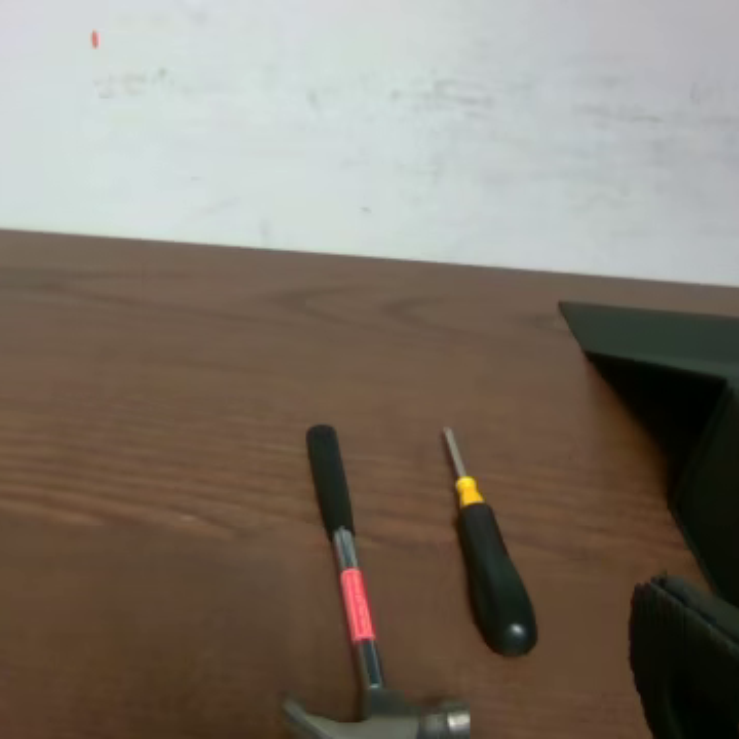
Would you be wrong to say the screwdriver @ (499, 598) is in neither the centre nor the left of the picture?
No.

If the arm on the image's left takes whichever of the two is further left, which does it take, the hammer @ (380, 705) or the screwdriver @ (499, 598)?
The hammer.

